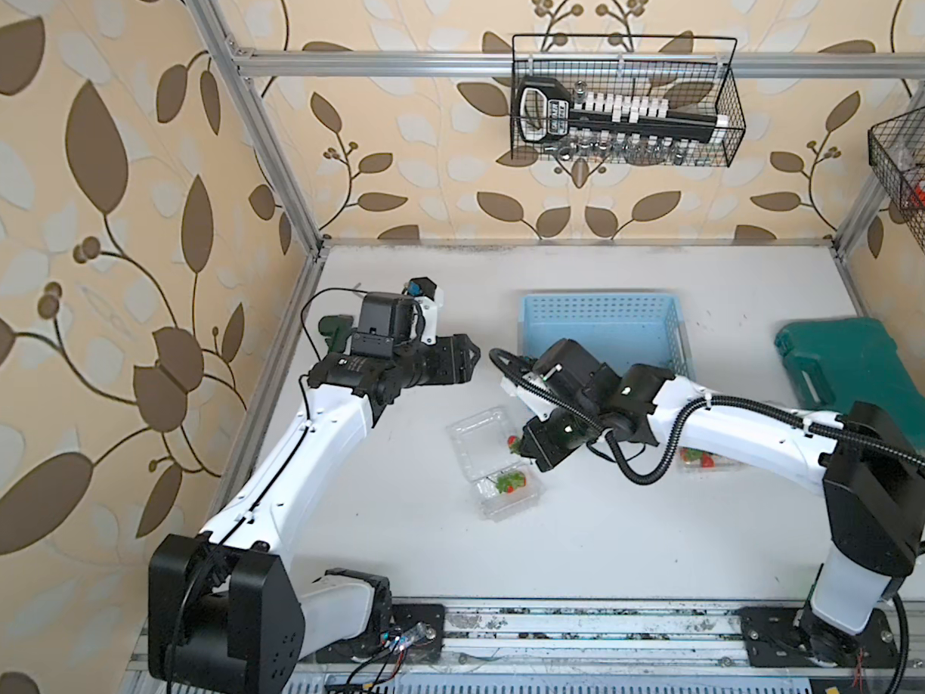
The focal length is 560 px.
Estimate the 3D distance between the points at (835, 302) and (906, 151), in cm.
36.8
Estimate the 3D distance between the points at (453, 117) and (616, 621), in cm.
87.1
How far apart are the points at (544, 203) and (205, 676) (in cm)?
95.8
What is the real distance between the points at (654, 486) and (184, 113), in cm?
85.5
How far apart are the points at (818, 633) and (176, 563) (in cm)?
67.3
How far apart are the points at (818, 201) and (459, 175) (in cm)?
76.7
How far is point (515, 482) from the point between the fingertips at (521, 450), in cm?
8.7
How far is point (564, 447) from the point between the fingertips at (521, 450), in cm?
11.4
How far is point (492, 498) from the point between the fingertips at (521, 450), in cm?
12.1
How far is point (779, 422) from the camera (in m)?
0.507
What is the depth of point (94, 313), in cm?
68.4
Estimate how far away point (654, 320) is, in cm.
108.7
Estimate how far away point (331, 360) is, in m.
0.598
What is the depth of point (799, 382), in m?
0.981
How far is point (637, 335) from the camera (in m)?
1.080
